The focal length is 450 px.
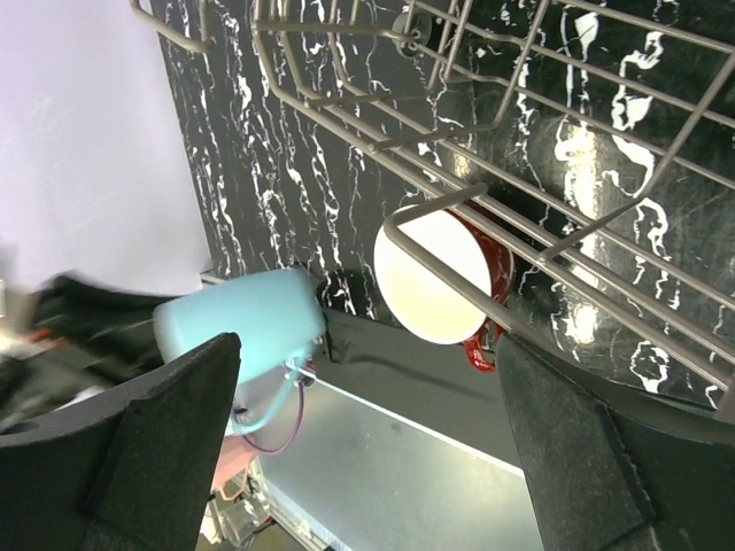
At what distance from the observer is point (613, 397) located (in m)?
0.087

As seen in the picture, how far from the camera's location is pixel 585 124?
30.7 cm

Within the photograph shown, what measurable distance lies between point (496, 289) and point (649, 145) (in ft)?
0.433

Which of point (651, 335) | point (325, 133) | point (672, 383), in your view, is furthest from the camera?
point (325, 133)

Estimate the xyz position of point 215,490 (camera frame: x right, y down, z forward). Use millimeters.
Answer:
(-319, 428, 908)

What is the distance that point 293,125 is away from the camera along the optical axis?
21.23 inches

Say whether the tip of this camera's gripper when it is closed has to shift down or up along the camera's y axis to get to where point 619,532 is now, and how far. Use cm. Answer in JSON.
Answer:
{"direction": "down", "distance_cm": 2.3}

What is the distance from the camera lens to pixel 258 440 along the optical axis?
93.5 cm

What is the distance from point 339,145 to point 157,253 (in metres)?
0.505

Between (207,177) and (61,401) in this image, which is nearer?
(61,401)

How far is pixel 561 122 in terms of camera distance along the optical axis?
0.318 meters

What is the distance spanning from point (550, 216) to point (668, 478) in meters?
0.308

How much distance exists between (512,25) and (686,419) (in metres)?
0.326

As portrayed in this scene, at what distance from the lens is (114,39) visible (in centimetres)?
73.4

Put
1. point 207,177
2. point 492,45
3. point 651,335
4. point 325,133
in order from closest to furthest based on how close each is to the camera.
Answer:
point 651,335 < point 492,45 < point 325,133 < point 207,177

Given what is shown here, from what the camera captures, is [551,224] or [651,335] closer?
[651,335]

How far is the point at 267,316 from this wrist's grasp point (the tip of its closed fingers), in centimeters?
21.4

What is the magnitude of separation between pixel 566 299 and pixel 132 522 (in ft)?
1.109

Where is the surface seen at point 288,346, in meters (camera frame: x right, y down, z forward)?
(-0.066, 0.052, 0.357)

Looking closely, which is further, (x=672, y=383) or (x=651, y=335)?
(x=672, y=383)

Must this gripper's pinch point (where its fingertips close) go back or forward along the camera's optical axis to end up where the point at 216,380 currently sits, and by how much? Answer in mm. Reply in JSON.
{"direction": "back", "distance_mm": 23}

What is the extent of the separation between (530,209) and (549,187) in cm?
2.4

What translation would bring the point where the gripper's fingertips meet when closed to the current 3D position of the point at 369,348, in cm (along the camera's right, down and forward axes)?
(-0.2, 6.5, 41.1)

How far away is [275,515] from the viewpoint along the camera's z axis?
3.315ft

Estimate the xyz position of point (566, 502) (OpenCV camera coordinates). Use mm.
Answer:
(42, 47, 95)

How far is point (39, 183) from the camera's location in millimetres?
696

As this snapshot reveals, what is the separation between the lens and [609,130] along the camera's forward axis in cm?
29.2
